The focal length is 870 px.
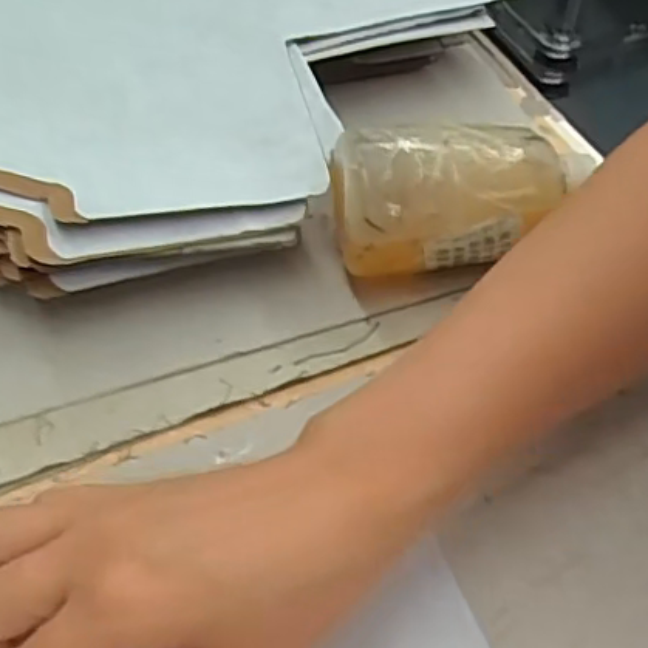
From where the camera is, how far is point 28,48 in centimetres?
44.9

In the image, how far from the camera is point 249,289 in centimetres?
40.3

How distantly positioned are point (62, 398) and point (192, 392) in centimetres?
5.6

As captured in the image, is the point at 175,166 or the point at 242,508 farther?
the point at 175,166

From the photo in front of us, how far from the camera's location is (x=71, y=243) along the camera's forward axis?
0.370 metres

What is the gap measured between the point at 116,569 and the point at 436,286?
20.2 cm

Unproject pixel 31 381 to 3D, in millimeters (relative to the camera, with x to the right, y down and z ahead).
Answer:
(-128, 25, 377)

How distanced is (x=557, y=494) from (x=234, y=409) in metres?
0.134

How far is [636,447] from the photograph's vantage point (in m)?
0.351

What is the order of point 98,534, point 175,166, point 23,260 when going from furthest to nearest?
1. point 175,166
2. point 23,260
3. point 98,534

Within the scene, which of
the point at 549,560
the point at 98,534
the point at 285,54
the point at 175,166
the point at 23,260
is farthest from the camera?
the point at 285,54

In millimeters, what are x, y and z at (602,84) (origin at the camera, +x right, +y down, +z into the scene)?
(498, -430, 1554)

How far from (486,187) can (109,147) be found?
17.9 cm

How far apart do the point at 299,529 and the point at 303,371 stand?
0.121 metres

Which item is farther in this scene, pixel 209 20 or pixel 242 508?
pixel 209 20

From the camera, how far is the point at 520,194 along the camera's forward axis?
367 mm

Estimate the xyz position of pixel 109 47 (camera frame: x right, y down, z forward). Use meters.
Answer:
(-0.114, -0.147, 0.449)

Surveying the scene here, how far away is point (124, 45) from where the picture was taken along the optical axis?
1.476 feet

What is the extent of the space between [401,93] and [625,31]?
1.219 metres

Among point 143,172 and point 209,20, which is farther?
point 209,20

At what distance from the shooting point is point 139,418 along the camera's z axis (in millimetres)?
366

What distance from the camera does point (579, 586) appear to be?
12.64 inches

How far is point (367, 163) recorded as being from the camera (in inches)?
14.17
